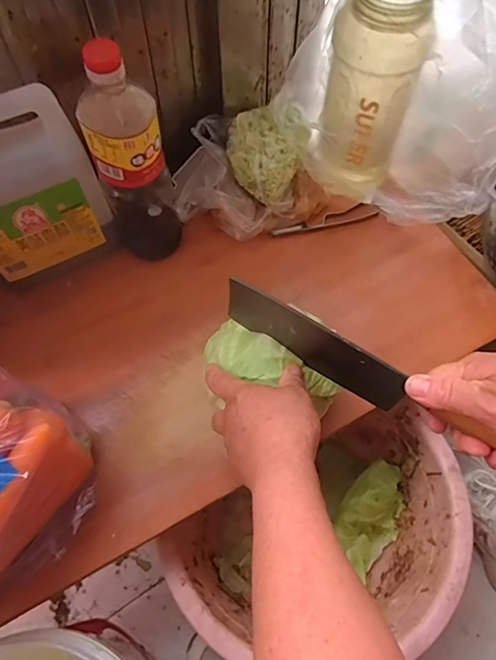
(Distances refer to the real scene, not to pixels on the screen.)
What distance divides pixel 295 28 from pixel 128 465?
0.57 meters

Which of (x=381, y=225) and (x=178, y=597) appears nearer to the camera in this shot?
(x=178, y=597)

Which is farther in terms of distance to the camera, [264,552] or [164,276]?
[164,276]

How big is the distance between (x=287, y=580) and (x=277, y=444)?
0.10 m

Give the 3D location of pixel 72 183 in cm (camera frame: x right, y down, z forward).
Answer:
(-19.0, -15.9, 50.4)

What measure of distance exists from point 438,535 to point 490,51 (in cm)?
55.1

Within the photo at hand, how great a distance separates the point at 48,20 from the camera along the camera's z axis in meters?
0.46

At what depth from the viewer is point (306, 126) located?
594mm

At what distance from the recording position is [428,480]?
0.63 m

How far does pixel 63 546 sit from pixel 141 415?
0.15 meters

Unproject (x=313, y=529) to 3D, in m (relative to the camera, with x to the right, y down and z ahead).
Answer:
(0.038, 0.116, 0.271)

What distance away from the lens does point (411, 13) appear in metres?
0.45

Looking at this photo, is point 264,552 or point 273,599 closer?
point 273,599

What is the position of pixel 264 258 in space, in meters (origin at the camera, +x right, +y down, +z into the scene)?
(0.022, -0.093, 0.607)

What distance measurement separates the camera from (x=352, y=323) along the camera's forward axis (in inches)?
23.20

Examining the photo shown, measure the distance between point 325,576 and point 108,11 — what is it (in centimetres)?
55.3

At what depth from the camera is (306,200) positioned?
0.63 meters

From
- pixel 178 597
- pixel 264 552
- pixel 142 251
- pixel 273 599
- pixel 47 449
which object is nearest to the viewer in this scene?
pixel 273 599

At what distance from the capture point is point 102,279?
60.4cm

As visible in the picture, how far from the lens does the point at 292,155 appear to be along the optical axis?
597 mm

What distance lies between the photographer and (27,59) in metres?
0.47

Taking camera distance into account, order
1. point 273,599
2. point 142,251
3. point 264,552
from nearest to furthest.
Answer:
1. point 273,599
2. point 264,552
3. point 142,251

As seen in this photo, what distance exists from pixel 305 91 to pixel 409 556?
2.104 ft
